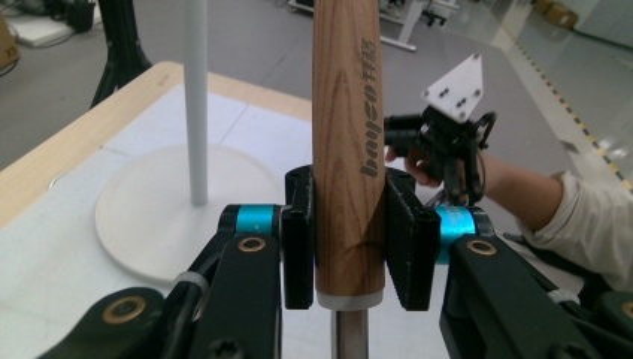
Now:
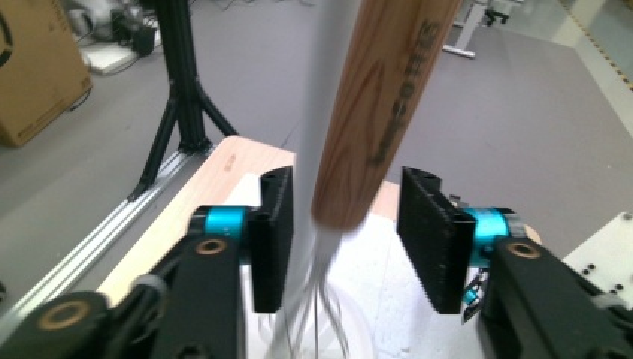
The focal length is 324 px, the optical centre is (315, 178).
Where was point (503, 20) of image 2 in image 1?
[442, 21]
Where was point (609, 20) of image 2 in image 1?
[532, 31]
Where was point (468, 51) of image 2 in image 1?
[409, 45]
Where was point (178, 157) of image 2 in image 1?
hidden
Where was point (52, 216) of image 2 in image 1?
out of view
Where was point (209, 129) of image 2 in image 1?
hidden
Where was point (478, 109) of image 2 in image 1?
[418, 95]
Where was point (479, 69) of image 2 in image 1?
[421, 62]
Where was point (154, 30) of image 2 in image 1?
[92, 5]
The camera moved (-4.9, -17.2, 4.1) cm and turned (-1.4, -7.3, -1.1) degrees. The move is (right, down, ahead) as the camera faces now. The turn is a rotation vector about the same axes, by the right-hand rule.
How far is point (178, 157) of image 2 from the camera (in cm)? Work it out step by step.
Match in image 1: hidden, so can't triangulate
Depth by eye ~ 142.1 cm
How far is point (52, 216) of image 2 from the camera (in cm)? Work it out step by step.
Match in image 1: out of view, so can't triangulate
Depth by eye ~ 112.5 cm
